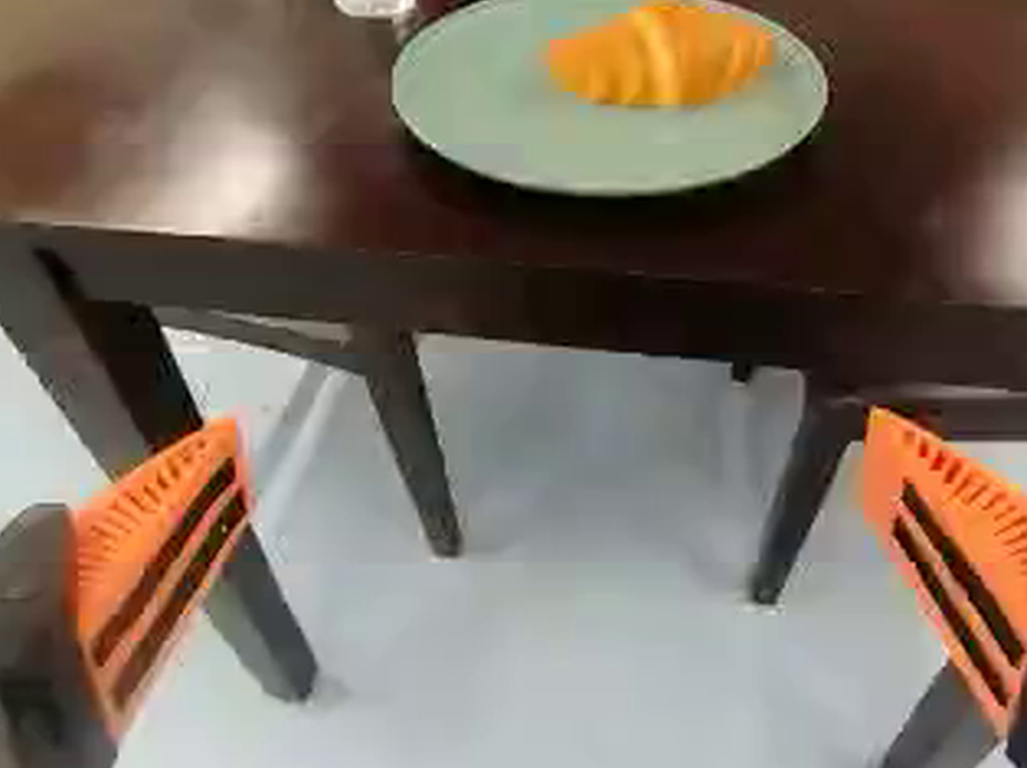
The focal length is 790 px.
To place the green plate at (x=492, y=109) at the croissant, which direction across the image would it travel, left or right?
Right
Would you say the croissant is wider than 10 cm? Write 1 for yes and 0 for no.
0
